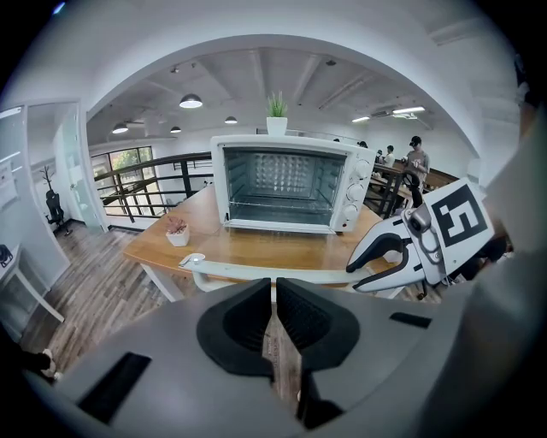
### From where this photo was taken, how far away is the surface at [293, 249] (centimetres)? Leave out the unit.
33.3

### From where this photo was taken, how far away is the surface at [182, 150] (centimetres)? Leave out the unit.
506.3

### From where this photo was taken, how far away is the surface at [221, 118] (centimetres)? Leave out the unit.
445.9

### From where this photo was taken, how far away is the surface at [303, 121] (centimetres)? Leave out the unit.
456.2

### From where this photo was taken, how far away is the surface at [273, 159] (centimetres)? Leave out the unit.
51.8

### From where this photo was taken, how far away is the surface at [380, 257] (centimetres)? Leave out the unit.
30.0

